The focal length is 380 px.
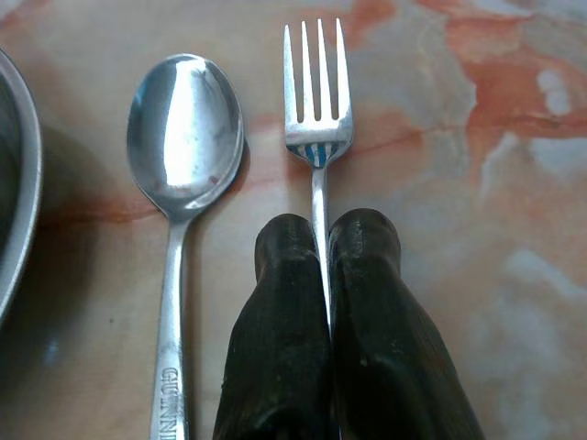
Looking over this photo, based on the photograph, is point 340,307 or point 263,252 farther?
point 263,252

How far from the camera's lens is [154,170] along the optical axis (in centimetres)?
11.8

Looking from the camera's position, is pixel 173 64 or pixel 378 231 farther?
pixel 173 64

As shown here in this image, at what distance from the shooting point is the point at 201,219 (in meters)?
0.12

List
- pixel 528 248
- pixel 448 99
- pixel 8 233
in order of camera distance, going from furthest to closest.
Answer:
pixel 448 99 > pixel 528 248 > pixel 8 233

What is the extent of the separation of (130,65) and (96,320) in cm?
10.5

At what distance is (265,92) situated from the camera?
0.14 m

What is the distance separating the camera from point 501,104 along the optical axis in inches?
5.44

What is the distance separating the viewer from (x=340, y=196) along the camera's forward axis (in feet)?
0.39

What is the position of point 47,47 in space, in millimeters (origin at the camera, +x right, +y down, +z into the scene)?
(-109, -76, 161)

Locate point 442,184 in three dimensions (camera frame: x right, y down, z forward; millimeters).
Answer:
(49, -12, 123)

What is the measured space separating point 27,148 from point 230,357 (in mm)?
84

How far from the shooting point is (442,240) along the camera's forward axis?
11.4cm

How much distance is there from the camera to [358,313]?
6.3 cm

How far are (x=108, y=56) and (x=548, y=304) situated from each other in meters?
0.18

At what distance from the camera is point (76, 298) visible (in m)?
0.11

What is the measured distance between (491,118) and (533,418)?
98 mm

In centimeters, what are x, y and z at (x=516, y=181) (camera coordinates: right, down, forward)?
(7.4, -1.3, 12.3)

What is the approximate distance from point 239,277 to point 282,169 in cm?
3.9

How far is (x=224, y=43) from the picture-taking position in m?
0.16

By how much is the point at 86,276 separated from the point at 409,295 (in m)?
0.10

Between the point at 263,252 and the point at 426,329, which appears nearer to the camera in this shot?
the point at 426,329

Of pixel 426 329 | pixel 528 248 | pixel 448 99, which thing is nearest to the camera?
pixel 426 329
